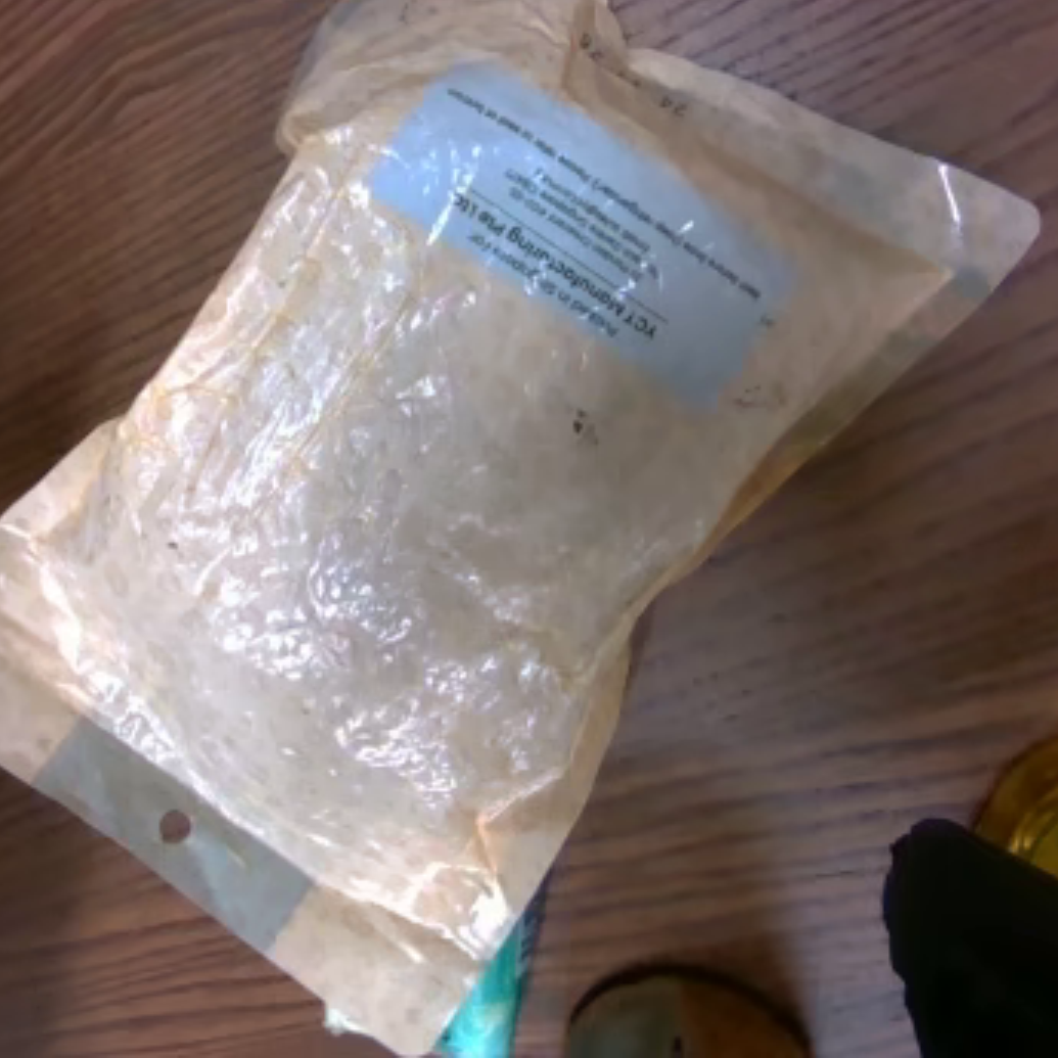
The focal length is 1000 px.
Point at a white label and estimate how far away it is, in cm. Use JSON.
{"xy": [507, 173], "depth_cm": 18.2}
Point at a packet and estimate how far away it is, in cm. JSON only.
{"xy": [596, 274], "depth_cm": 18.7}
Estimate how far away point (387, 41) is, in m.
0.192
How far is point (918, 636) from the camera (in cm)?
22.2
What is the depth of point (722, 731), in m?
0.239
